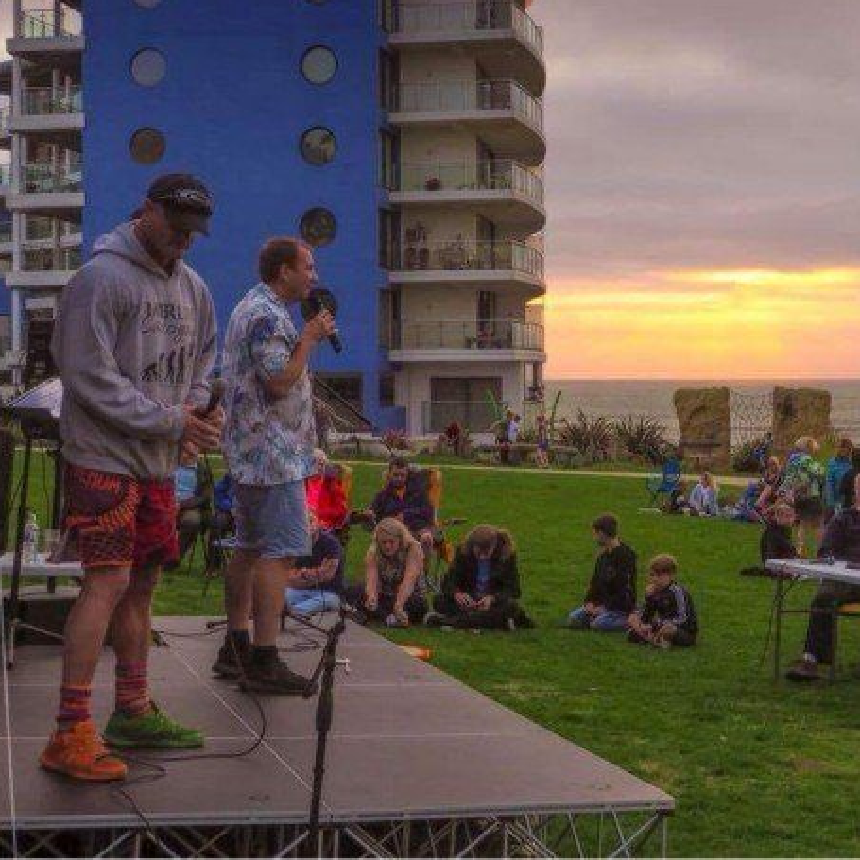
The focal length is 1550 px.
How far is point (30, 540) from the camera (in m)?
8.266
